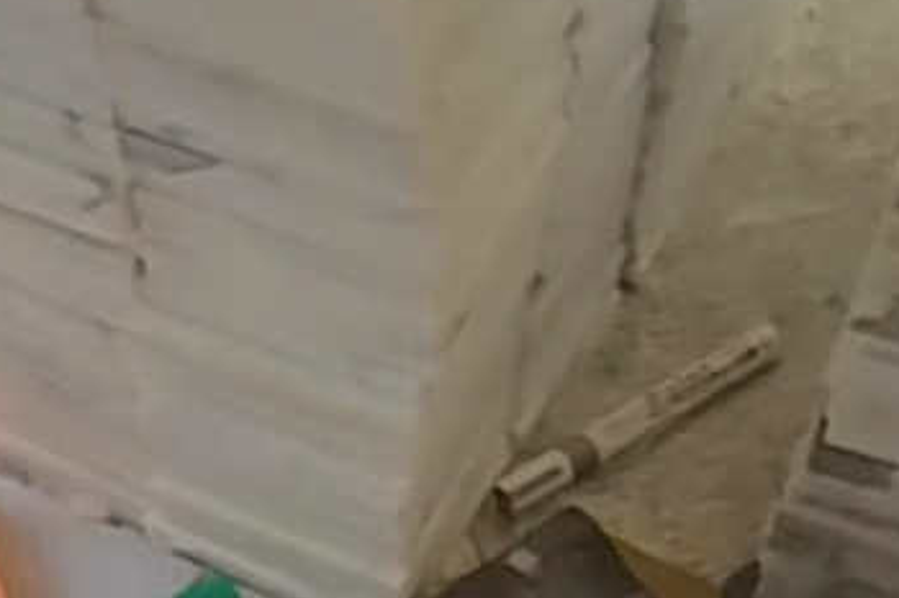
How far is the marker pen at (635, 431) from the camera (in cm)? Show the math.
Opposite edges: (497, 506), (778, 337)
Actual size parallel to the image plane ≈ 13.1 cm
Size in pixels = √((778 - 497)² + (506 - 337)²) = 328 px
Focal length ≈ 1610 px
Depth = focal length · actual size / size in pixels = 1610 · 13.1 / 328 = 64.3 cm
